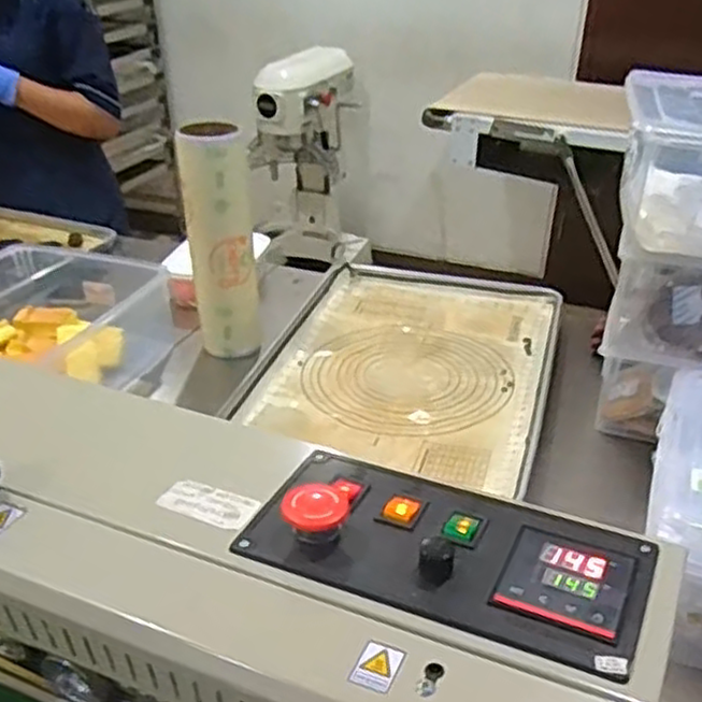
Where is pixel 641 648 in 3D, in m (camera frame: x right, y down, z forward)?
(0.152, 0.155, 0.376)

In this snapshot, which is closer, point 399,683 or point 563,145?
point 399,683

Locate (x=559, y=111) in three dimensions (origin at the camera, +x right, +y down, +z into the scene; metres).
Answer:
(0.605, -0.663, 2.370)

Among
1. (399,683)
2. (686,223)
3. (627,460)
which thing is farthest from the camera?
(627,460)

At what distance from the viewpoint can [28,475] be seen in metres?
0.507

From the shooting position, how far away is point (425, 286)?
4.477 ft

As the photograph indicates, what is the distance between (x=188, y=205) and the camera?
1105 mm

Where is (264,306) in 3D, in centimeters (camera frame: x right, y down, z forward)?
(-14.6, -6.5, 137.7)

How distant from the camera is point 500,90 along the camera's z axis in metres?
2.455

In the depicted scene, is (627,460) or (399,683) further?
(627,460)

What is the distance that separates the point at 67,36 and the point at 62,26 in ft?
0.053

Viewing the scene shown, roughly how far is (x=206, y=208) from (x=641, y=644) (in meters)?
0.855

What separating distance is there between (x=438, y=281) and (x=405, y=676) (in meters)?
1.086

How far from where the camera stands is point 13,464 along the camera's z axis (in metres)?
0.508

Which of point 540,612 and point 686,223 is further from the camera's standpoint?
point 686,223

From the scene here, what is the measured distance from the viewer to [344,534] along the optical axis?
454 millimetres

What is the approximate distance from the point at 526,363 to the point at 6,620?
0.848 metres

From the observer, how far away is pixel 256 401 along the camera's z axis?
1.055m

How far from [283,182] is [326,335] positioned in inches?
69.50

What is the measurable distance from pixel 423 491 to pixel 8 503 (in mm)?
267

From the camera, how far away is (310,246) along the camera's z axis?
2.963 meters

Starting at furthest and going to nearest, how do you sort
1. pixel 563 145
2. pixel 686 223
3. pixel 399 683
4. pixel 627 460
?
pixel 563 145 → pixel 627 460 → pixel 686 223 → pixel 399 683

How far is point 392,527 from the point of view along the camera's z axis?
46.1 cm
